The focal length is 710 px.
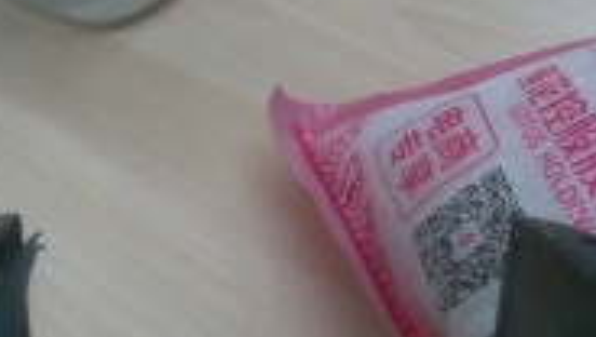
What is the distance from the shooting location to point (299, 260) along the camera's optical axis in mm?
177

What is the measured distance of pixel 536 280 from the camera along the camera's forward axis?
88 millimetres

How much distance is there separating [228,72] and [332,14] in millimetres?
45

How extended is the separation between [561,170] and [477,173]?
0.050ft

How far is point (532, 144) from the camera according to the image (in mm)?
131

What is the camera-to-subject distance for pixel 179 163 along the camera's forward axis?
0.20m

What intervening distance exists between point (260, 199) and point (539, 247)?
0.11 m

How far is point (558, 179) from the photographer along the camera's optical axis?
0.402ft

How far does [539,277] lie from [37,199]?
0.473ft

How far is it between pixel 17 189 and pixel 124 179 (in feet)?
0.10

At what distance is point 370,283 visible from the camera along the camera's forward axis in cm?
15.4

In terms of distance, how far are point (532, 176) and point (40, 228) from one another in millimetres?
123

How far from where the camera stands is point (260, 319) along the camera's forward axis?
165 mm

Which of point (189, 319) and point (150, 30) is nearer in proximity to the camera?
point (189, 319)

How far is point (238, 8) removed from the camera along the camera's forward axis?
25.1 cm

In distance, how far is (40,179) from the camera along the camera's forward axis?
7.68 inches

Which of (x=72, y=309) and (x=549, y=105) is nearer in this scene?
(x=549, y=105)

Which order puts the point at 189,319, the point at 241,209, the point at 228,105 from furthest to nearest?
1. the point at 228,105
2. the point at 241,209
3. the point at 189,319

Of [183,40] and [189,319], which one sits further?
[183,40]

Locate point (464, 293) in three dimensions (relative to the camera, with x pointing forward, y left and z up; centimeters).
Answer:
(12.3, -2.8, -2.1)

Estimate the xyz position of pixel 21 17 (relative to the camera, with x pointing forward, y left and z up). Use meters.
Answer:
(0.250, 0.101, 0.056)

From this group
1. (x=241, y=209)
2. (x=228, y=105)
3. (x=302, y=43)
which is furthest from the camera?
(x=302, y=43)

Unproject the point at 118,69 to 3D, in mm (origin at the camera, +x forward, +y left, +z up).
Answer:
(229, 60, 33)
